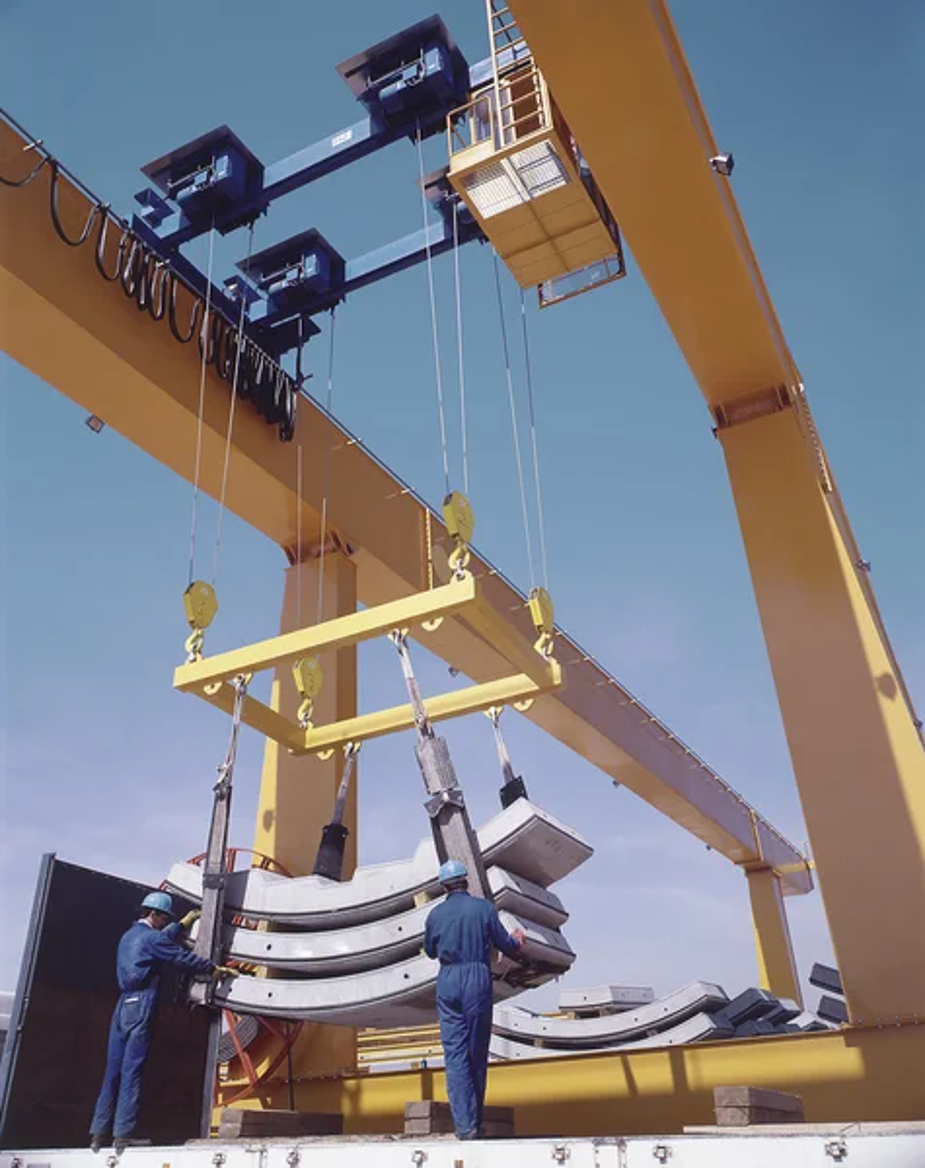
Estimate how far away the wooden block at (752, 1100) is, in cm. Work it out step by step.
Opposite edges: (713, 1096), (802, 1101)
Real size ~ 33.1 cm
Size in the image = sqrt((802 - 713)**2 + (1101 - 1096)**2) = 89 px
Focal length ~ 980 px
Depth = focal length * real size / size in the image = 980 * 33.1 / 89 = 364.5 cm
